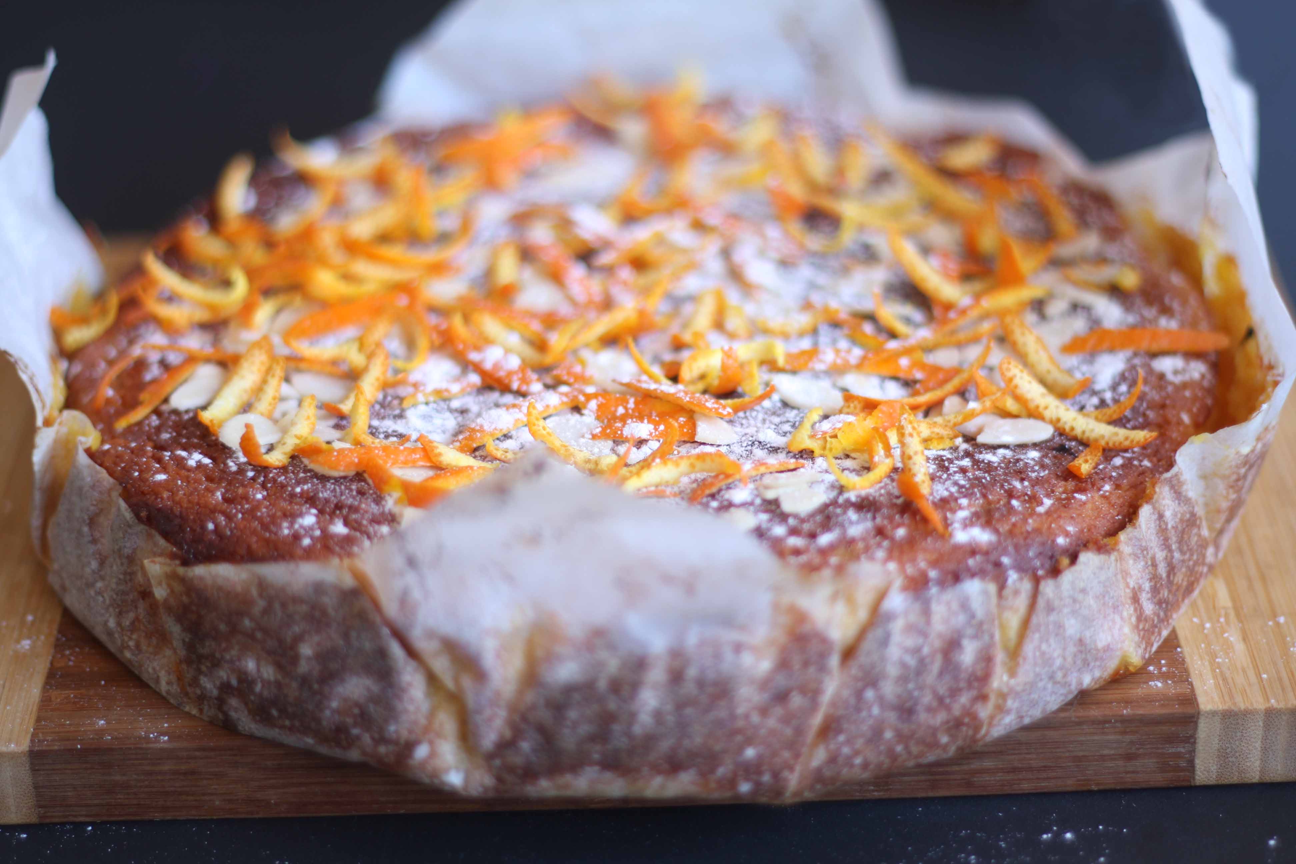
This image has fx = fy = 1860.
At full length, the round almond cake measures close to 225 millimetres.
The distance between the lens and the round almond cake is 345 millimetres.
